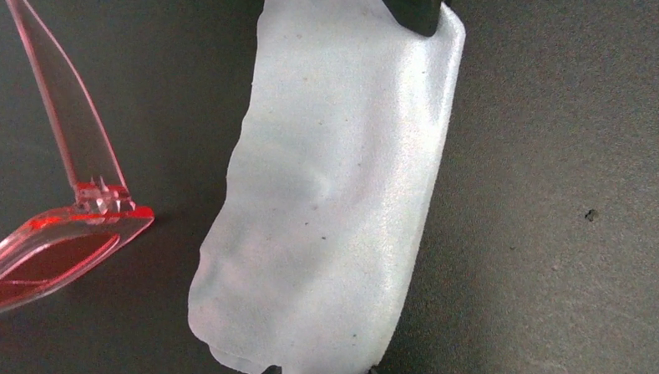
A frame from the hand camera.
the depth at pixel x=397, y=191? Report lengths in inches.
Approximately 4.2 in
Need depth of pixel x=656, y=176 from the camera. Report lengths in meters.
Approximately 0.097 m
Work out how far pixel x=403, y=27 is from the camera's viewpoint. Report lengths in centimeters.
Approximately 11.0 cm
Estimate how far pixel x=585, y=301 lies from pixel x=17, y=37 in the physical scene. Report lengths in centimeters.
Approximately 23.7 cm
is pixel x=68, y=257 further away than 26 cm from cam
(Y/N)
N
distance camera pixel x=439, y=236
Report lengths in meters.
Approximately 0.109 m
